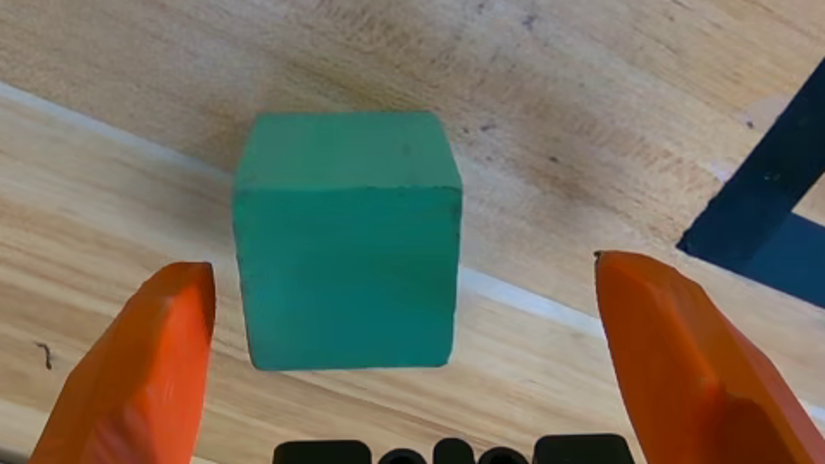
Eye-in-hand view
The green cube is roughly 4 centimetres across.
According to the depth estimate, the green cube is 12 centimetres from the camera.
